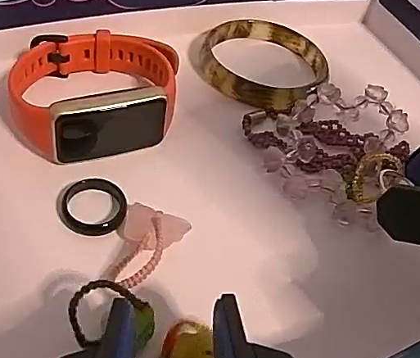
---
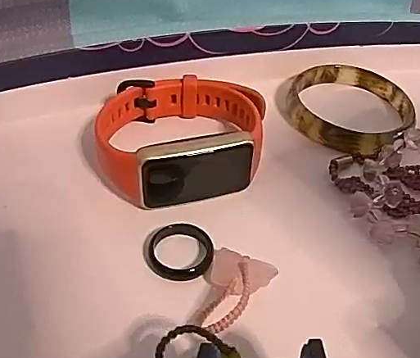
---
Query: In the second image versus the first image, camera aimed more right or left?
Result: left
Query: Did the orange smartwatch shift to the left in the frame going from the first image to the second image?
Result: no
